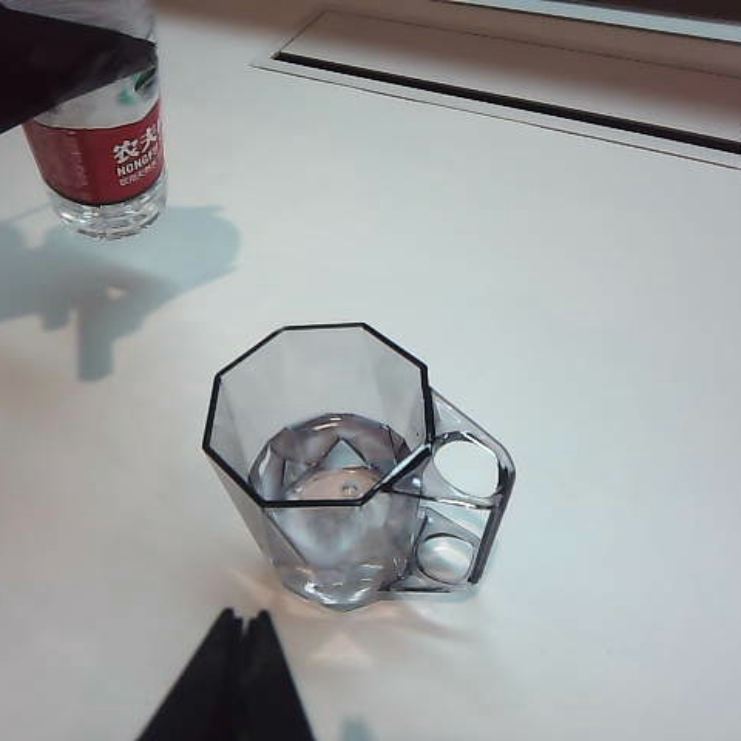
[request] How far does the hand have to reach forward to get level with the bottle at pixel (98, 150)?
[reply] Roughly 25.6 cm ahead of the tips.
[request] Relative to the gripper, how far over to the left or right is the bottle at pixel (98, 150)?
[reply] Something like 9.3 cm left.
